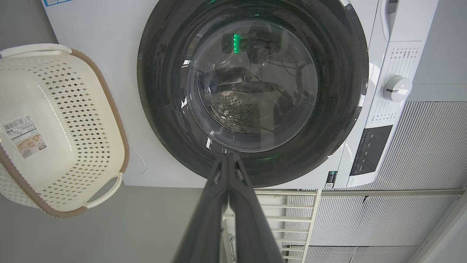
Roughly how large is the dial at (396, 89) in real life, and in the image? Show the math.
Physical size ≈ 4.7 cm
Opposite edges: (393, 101), (401, 77)
Apparent size = √((401 − 393)² + (101 − 77)²) = 25 px
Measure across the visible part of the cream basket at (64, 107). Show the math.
Physical size ≈ 29.3 cm
Opposite edges: (64, 46), (64, 217)
Apparent size = 217 − 46 = 171 px
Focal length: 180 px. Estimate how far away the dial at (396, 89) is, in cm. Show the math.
Depth = focal length × physical size / apparent size = 180 × 4.7 / 25 = 33.8 cm
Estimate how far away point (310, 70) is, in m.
0.35
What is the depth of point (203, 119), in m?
0.43
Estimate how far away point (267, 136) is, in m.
0.42
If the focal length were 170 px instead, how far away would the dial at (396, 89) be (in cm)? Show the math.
Depth = focal length × physical size / apparent size = 170 × 4.7 / 25 = 32.0 cm
